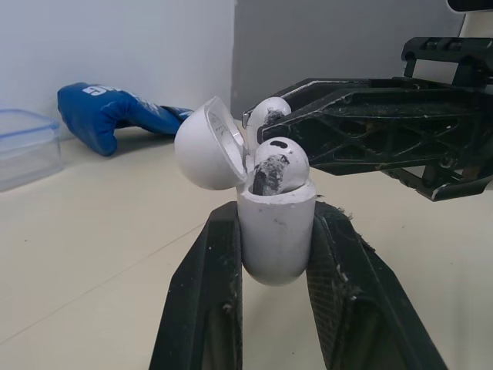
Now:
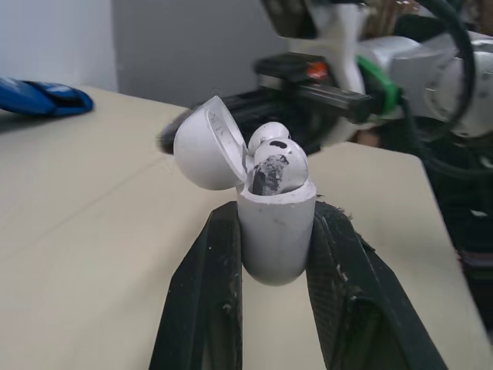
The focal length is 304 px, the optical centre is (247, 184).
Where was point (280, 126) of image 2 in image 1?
moved
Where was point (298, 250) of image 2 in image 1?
on the gripper
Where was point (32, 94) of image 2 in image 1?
[168, 117]
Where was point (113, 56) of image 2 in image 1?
[230, 86]
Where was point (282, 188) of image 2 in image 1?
moved
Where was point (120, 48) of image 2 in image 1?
[236, 78]
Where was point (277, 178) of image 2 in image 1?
moved
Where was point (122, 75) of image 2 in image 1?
[235, 103]
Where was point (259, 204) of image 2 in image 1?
moved
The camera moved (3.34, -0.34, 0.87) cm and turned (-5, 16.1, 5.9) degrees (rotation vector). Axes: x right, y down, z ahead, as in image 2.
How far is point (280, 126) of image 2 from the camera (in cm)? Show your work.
Same point in image 1: it moved, so can't triangulate
Depth ~ 9.1 cm
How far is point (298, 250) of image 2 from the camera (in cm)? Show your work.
Same point in image 1: it moves with the camera, so can't triangulate
Depth ~ 7.6 cm
